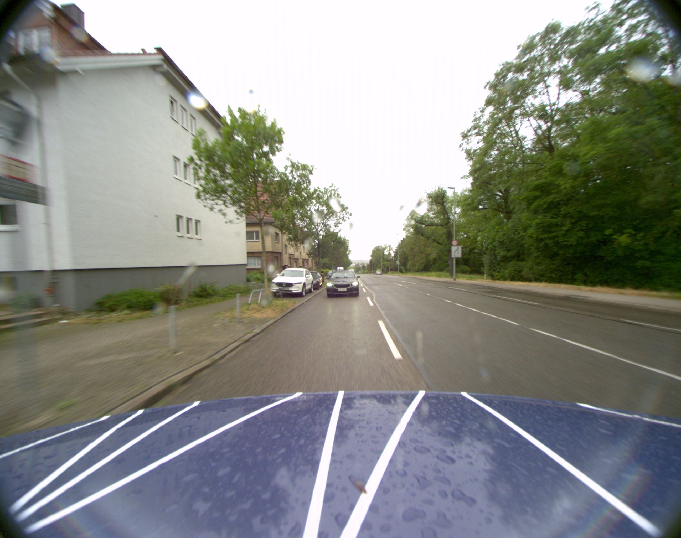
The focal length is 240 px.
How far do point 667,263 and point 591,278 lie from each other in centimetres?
415

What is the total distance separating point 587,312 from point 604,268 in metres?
12.0

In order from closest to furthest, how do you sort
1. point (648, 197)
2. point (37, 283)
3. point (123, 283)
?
point (37, 283), point (123, 283), point (648, 197)

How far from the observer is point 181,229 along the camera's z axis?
11511 mm

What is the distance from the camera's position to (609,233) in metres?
13.5

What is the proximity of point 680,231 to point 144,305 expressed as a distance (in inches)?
1025

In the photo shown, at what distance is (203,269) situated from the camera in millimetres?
13176

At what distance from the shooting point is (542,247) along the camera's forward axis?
17617 millimetres

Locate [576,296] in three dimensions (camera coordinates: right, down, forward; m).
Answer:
(12.29, 1.28, 12.50)

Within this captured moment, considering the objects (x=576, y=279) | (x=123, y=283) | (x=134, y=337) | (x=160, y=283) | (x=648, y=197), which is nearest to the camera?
(x=134, y=337)

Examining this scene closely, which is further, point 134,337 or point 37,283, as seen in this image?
point 37,283

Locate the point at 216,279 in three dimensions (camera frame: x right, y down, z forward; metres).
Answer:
(-7.55, 0.50, 14.45)

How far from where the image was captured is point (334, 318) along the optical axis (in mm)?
8202

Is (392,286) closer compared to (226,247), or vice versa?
(226,247)

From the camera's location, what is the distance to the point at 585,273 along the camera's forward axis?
17.1m

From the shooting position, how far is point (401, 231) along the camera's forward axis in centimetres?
5760

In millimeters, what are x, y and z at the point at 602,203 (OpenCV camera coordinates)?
(14897, -3857, 13652)

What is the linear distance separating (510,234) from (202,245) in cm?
2540

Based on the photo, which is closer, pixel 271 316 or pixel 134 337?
pixel 134 337

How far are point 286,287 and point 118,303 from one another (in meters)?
6.86

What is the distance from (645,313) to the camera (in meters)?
8.51

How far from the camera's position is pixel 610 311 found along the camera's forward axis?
8.82 m

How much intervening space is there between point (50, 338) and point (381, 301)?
10.9 m
